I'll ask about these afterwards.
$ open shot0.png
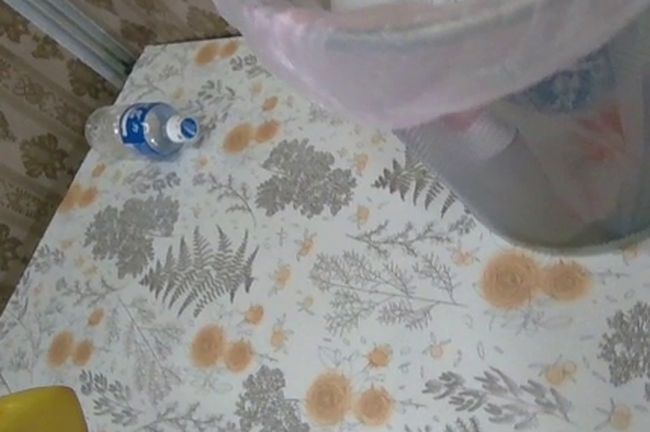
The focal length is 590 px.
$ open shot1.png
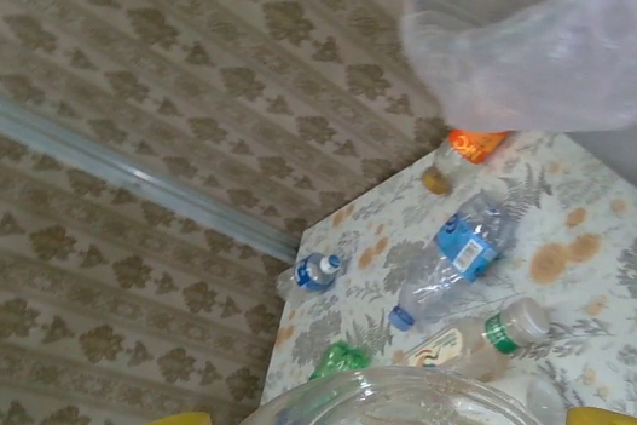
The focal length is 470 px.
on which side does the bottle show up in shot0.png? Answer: left
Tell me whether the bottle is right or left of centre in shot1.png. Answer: right
